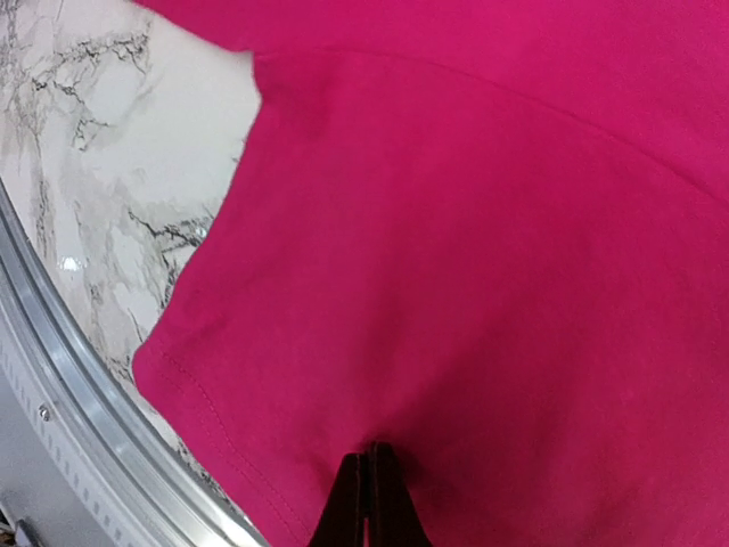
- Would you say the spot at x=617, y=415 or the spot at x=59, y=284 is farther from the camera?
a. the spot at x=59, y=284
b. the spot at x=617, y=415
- a. the spot at x=59, y=284
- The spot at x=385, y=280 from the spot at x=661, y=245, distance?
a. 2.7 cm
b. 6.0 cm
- b. 6.0 cm
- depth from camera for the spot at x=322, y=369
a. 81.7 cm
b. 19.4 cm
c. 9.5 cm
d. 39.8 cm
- c. 9.5 cm
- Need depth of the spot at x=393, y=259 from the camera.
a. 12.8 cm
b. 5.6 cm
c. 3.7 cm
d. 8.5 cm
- d. 8.5 cm
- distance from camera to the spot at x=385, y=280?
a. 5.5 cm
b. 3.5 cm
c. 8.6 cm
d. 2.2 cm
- c. 8.6 cm
